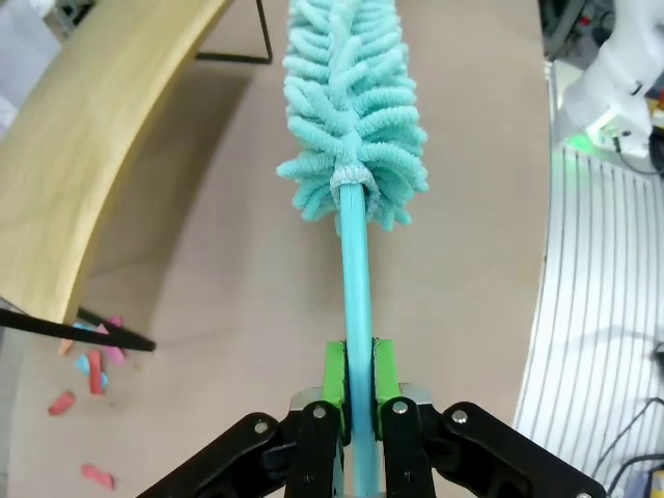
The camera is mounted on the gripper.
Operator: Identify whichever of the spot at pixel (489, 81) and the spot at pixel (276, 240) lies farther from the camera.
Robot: the spot at pixel (489, 81)
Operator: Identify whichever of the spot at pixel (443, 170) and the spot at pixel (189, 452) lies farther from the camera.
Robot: the spot at pixel (443, 170)
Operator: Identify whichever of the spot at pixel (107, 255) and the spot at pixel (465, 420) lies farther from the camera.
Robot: the spot at pixel (107, 255)
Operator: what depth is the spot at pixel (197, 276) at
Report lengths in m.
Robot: 0.39 m
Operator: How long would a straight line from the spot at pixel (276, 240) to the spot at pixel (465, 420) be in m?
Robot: 0.33 m
